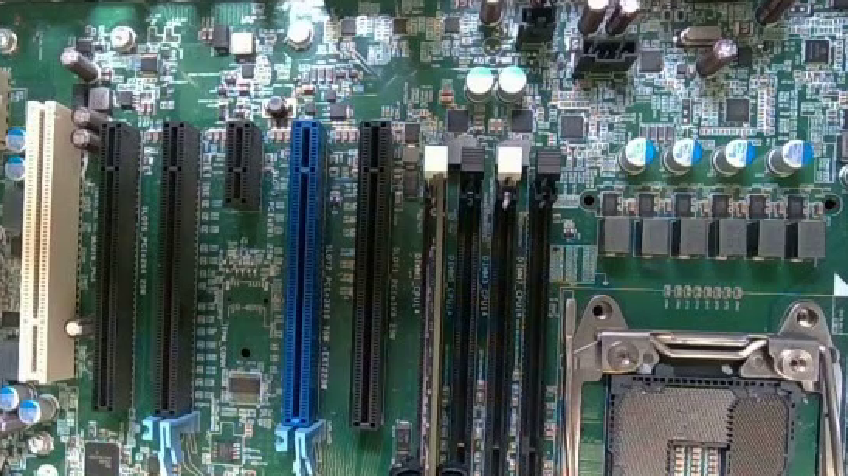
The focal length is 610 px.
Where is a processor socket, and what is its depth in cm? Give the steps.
Location: (698, 464)
Edge pixels: (558, 452), (840, 461)
Apparent size = √((840 − 558)² + (461 − 452)²) = 282 px
Physical size ≈ 7.6 cm
Distance = focal length × physical size / apparent size = 610 × 7.6 / 282 = 16.4 cm
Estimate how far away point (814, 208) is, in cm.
17.1
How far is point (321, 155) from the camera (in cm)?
18.5
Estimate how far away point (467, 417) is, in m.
0.179
